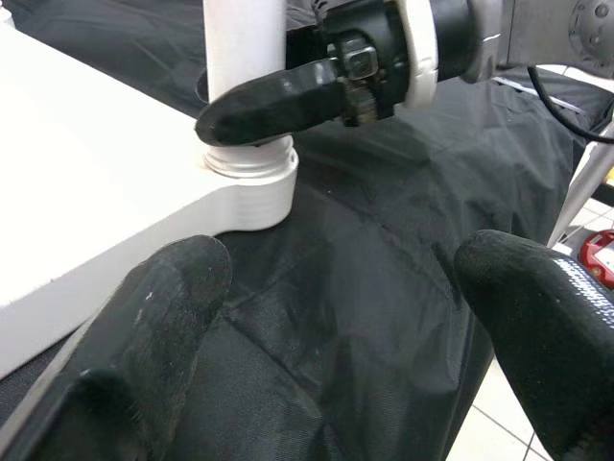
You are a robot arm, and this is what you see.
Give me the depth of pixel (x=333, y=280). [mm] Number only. 191
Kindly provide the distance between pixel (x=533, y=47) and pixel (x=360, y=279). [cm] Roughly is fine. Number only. 14
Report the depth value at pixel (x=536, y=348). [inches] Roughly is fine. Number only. 3
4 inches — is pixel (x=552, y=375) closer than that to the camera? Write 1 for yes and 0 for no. 1
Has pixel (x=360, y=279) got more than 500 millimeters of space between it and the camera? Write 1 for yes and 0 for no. 0
